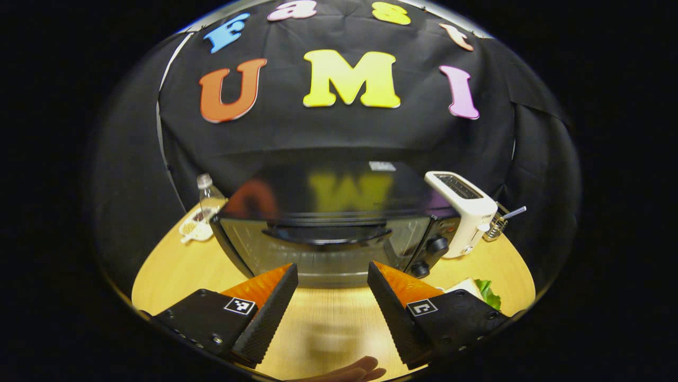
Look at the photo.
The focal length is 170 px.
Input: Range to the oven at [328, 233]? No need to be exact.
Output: 0.16m
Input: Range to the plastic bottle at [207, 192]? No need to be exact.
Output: 0.24m
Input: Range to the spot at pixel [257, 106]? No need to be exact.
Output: 0.46m
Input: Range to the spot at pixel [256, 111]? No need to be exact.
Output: 0.47m
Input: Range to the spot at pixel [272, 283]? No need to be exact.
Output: 0.10m
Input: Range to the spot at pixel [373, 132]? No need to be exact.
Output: 0.52m
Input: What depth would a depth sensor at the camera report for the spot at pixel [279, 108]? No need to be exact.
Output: 0.47m
